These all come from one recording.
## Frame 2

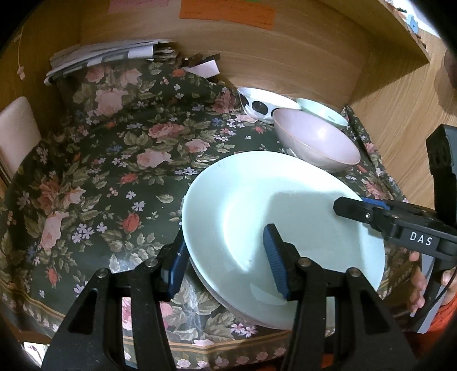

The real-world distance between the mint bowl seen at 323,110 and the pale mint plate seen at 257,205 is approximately 411mm.
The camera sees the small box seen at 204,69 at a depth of 287mm.
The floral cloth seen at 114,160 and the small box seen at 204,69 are 236mm apart.
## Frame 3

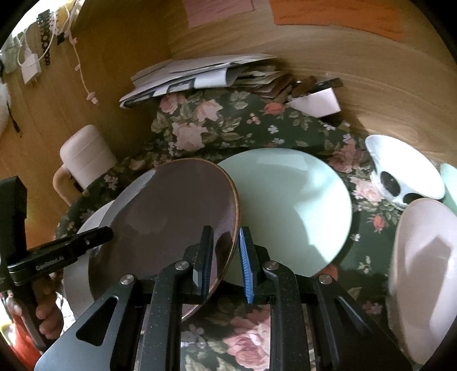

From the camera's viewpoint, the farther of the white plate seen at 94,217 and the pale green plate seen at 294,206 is the white plate.
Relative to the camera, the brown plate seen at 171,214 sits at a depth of 173mm.
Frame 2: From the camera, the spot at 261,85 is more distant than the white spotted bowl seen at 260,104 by 96mm.
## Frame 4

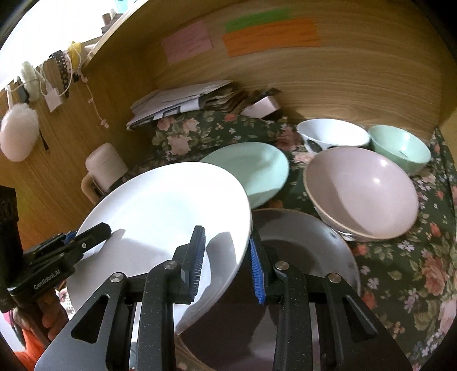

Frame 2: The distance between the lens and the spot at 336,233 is 137mm.
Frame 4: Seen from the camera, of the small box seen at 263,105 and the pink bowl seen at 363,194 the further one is the small box.
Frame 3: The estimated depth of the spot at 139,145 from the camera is 328mm.
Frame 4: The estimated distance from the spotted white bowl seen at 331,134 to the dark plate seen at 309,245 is 257mm.
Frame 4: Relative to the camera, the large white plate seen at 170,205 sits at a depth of 170mm.
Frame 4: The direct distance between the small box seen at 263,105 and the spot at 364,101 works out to 228mm.
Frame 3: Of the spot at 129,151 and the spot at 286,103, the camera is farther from the spot at 129,151.
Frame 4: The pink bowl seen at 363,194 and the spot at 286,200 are 118mm apart.
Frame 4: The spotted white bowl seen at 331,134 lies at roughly 307mm from the camera.
